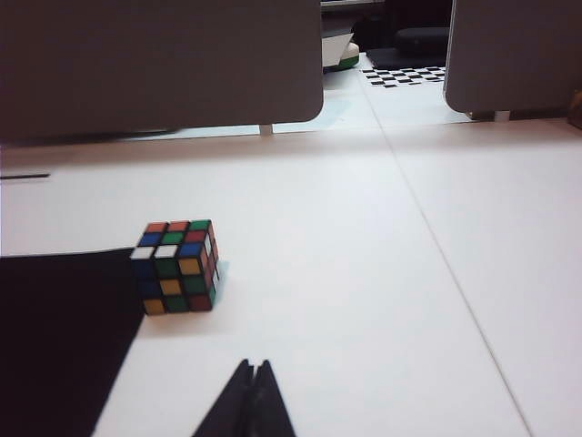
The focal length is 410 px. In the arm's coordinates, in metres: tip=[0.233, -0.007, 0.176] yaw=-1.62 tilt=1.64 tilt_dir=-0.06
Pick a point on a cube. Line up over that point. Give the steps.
Cube: at (175, 255)
Spot straight below the gripper: below the picture
Offset right in the picture ≈ -0.096 m
Offset up in the picture ≈ 0.205 m
Picture right, in the arm's axes = (cos(yaw), sin(yaw)) = (cos(-1.62), sin(-1.62)) = (-0.049, -0.999)
Picture up, in the arm's axes = (-sin(yaw), cos(yaw)) = (0.999, -0.049)
Move = offset right * picture right + offset up * picture up = -0.096 * (-0.049, -0.999) + 0.205 * (0.999, -0.049) = (0.209, 0.086) m
Target = tip + move = (0.233, -0.007) + (0.209, 0.086) = (0.442, 0.079) m
Distance to move = sqrt(0.209^2 + 0.086^2) = 0.226 m
Lined up before moving (within 0.02 m)? 0.226 >= 0.02, so no
